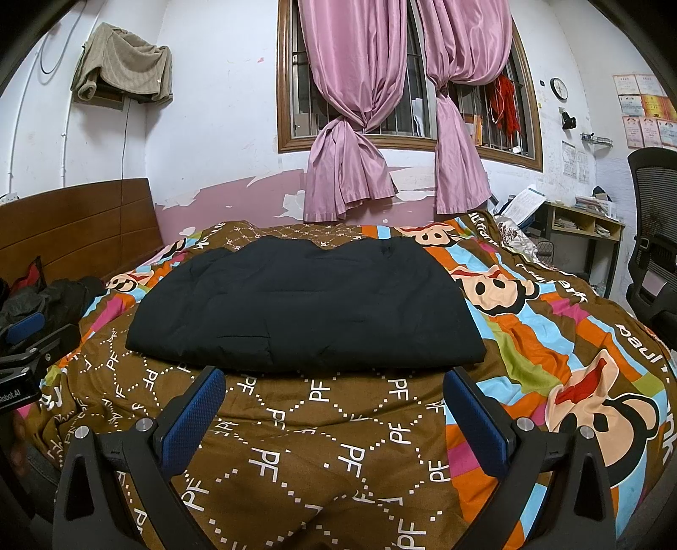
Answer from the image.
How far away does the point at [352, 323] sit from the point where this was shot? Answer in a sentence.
That's 30.3 centimeters.

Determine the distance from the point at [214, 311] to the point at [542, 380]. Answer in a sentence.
The distance is about 51.3 centimeters.

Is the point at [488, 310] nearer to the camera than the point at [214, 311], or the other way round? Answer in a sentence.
The point at [214, 311] is nearer the lens.

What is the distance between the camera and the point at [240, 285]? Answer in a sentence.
It's roughly 34.7 centimeters from the lens.

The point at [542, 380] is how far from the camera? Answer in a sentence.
That's 30.8 centimeters.

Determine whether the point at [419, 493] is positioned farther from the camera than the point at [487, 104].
nope

